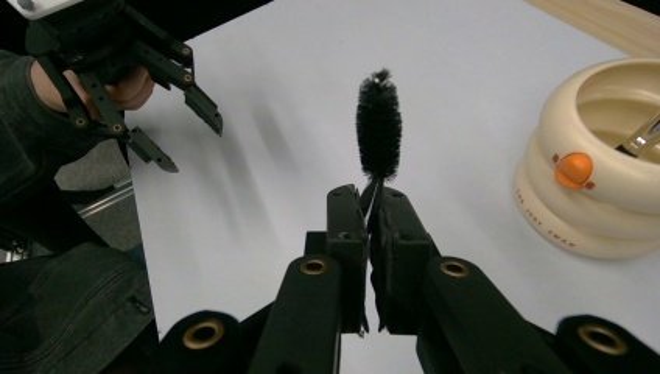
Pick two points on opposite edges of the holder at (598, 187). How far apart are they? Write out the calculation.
Actual size ≈ 12.2 cm
Edge pixels: (587, 67), (587, 256)
Apparent size = 256 - 67 = 189 px
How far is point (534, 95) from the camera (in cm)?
32.3
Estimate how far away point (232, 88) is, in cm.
43.1
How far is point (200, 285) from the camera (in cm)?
29.4
